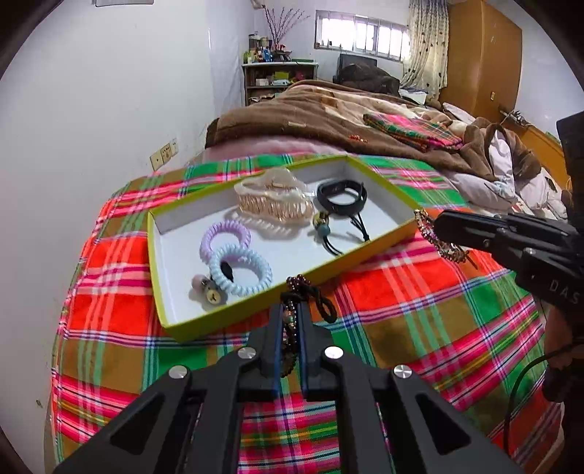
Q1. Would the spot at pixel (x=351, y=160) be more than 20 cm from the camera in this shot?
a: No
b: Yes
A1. b

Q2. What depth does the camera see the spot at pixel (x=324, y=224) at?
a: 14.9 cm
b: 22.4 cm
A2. b

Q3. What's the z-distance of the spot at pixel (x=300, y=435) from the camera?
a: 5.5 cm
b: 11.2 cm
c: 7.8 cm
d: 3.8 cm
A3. b

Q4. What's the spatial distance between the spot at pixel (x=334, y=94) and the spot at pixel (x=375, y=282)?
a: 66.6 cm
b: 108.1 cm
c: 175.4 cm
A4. b

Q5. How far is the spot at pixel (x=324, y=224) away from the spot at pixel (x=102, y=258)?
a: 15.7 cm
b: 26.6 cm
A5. b

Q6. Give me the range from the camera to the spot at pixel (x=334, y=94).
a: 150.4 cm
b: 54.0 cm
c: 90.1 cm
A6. c

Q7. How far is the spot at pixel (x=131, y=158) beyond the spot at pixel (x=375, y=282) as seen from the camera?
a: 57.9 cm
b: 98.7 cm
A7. a

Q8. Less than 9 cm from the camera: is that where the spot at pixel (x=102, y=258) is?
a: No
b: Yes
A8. a

